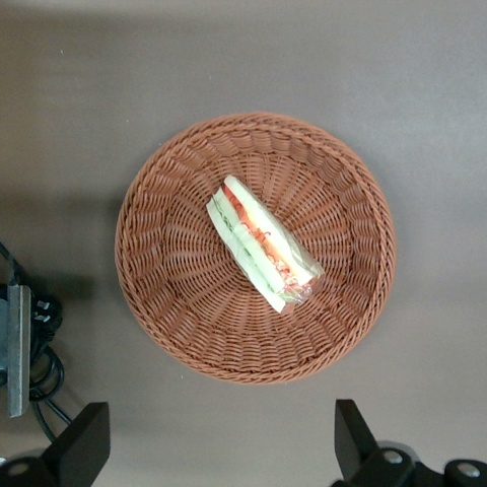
the basket span across: 0.291 m
distance from camera to the basket: 0.444 m
